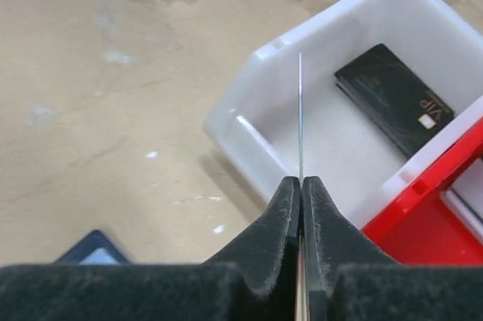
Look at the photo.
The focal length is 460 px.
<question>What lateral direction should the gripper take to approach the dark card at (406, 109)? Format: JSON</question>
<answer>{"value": "right"}</answer>
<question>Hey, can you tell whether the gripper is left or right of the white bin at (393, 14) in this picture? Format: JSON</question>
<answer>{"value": "left"}</answer>
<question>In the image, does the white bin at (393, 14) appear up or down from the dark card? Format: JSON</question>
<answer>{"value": "up"}</answer>
